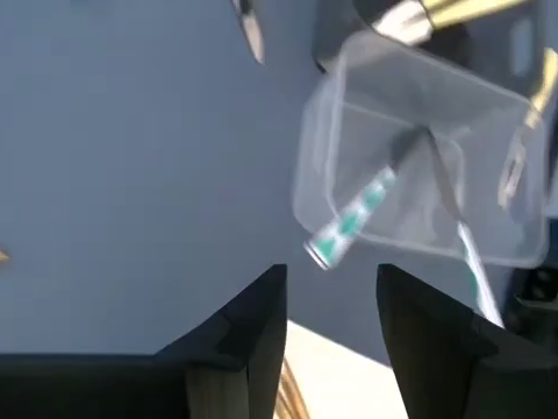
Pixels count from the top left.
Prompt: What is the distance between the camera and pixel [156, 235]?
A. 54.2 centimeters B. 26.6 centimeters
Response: B

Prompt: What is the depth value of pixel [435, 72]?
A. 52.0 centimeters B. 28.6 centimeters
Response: B

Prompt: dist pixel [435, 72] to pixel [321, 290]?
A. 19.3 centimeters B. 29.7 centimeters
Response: A

